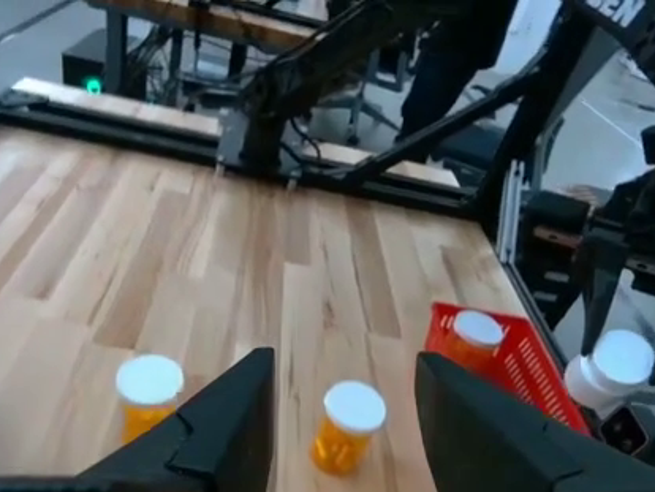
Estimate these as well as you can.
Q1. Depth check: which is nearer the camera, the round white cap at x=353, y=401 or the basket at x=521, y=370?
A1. the round white cap

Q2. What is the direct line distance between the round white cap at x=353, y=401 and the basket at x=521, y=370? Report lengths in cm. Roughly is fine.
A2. 23 cm

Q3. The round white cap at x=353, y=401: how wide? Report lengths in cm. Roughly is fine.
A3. 5 cm

